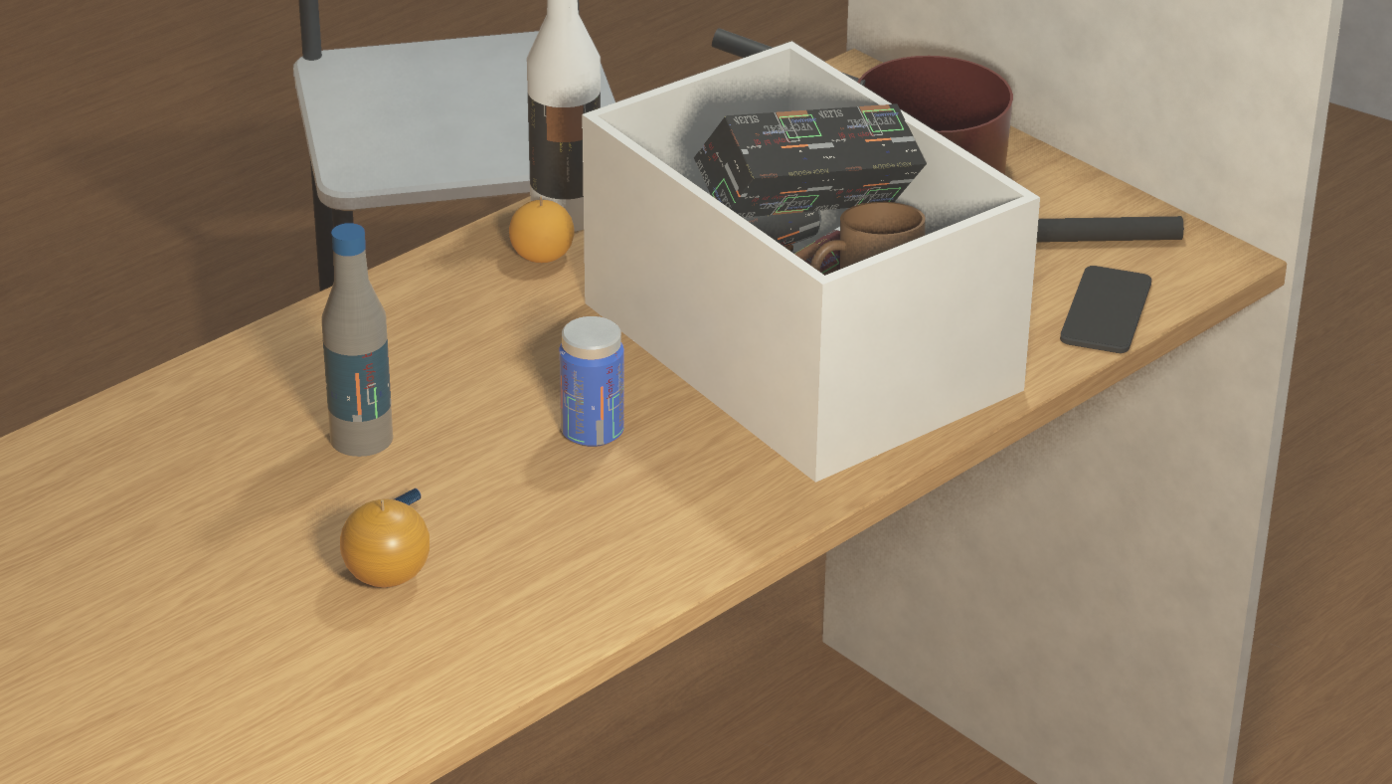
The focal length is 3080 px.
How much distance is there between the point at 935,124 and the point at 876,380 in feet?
2.065

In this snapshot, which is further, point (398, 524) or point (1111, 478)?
point (1111, 478)

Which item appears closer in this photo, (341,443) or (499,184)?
(341,443)

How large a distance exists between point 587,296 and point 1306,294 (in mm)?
2006

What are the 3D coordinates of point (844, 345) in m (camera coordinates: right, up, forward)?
(0.136, 0.042, 2.825)

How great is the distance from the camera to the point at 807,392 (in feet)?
9.350

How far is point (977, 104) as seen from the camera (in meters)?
3.391

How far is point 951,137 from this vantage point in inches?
127.99

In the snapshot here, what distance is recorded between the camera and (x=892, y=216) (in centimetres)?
302.2

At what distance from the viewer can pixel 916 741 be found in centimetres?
394.9

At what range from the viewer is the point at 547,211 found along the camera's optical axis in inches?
124.96

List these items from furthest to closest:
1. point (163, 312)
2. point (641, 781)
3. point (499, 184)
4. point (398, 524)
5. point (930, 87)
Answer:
point (163, 312) → point (499, 184) → point (641, 781) → point (930, 87) → point (398, 524)

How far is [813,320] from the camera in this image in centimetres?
280.0

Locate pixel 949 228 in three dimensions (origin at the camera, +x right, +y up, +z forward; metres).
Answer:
(0.234, 0.151, 2.848)

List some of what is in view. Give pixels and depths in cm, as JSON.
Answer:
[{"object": "phone", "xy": [1106, 309], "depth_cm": 312.6}, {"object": "box", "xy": [809, 159], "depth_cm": 292.3}]

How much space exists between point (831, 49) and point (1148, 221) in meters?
2.299

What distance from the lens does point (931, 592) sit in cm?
389.5

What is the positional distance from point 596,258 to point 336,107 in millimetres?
1358
